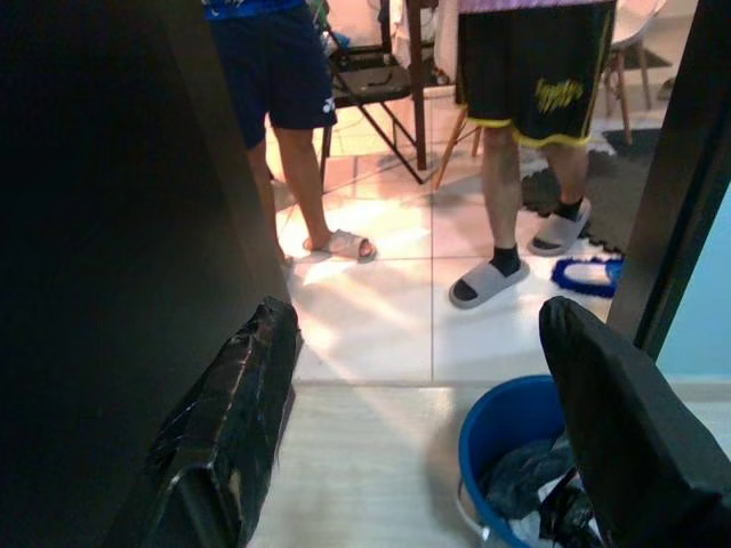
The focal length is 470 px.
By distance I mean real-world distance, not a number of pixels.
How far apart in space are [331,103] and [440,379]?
0.755 m

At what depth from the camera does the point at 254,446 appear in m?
0.077

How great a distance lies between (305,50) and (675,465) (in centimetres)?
119.5

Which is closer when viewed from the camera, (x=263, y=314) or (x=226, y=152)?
(x=263, y=314)

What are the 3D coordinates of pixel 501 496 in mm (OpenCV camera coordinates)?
(188, 324, 683)

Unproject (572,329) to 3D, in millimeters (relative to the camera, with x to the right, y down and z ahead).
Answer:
(39, 11, 92)

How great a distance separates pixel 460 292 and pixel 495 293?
0.335ft

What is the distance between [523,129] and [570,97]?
112 millimetres

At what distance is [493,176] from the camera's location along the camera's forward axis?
119.1 centimetres

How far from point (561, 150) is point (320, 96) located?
629mm

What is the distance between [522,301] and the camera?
128.7cm

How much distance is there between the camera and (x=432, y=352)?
1176mm

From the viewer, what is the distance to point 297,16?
1.064 metres

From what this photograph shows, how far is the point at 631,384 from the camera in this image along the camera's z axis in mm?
74

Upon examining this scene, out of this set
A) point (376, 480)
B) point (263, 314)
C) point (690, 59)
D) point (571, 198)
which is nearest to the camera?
point (263, 314)

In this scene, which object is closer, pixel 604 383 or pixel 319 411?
pixel 604 383

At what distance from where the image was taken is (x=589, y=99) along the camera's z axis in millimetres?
1039

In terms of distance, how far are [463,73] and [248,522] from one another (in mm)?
1135

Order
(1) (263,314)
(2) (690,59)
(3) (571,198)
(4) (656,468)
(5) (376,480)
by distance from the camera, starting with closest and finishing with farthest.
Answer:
(4) (656,468)
(1) (263,314)
(2) (690,59)
(5) (376,480)
(3) (571,198)

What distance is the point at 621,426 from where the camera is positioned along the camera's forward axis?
7.2cm

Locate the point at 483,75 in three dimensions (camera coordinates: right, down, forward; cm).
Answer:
(24.2, -43.0, 102.2)

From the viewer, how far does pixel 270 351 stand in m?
0.086

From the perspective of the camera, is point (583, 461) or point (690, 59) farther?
point (690, 59)
